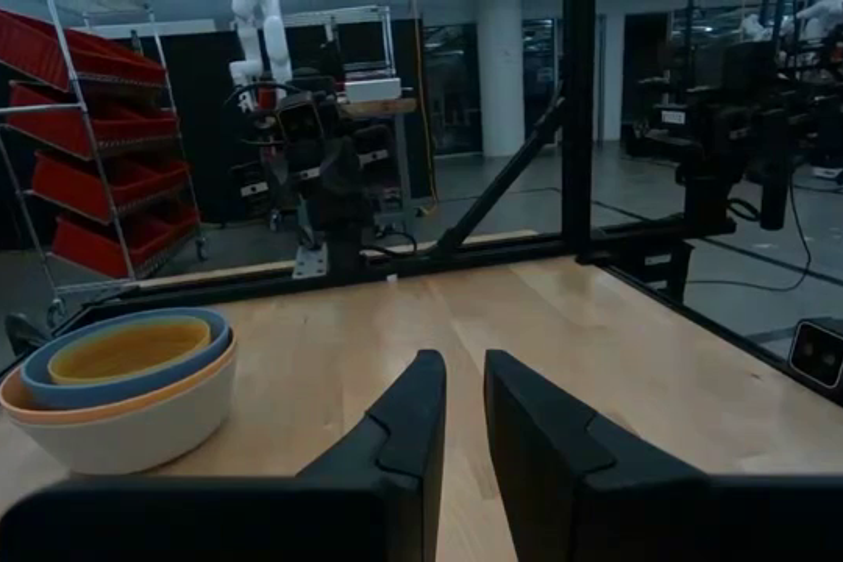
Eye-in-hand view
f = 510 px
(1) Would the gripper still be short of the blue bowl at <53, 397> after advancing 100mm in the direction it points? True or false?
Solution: True.
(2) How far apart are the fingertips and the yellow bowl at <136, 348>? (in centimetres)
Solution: 44.4cm.
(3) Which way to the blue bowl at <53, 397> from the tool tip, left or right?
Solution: Left.
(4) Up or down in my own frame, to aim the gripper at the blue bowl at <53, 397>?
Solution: Down.
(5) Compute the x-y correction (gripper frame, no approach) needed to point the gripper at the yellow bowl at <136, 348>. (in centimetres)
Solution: Left by 27.3cm, down by 15.4cm.
